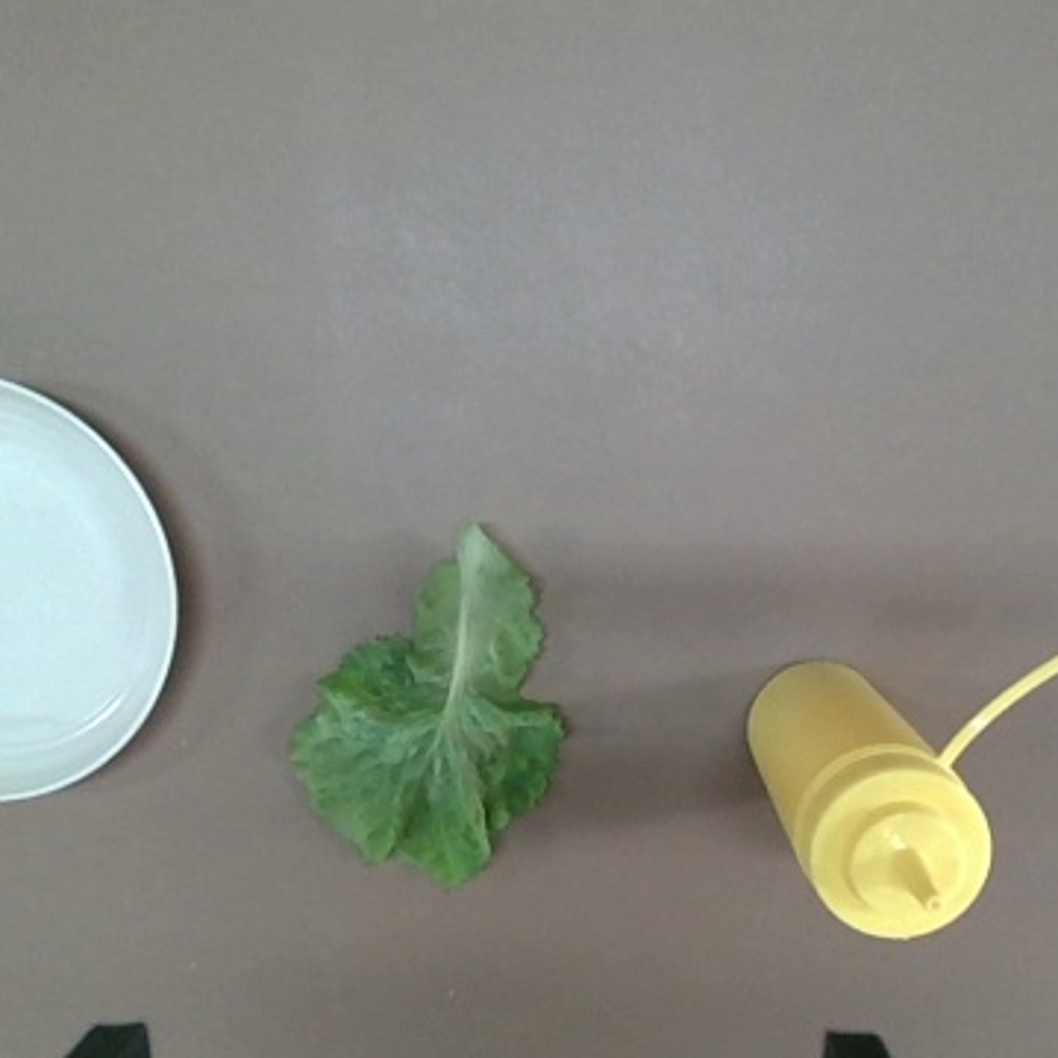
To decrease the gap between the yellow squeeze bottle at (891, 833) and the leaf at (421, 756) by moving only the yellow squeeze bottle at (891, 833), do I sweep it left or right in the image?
left
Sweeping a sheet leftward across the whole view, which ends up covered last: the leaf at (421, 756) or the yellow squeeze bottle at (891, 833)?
the leaf
